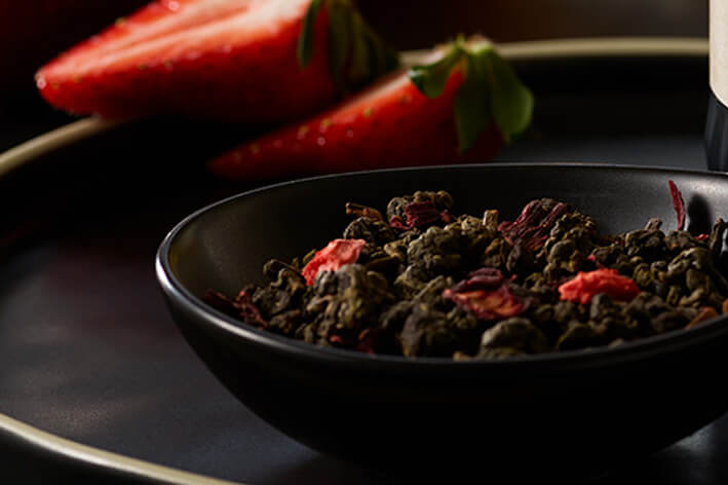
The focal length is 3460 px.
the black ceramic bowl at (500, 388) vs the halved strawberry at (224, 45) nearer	The black ceramic bowl
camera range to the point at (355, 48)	601 mm
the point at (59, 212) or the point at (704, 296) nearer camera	The point at (704, 296)
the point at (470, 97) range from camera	592 mm
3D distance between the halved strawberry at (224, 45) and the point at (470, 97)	43 mm
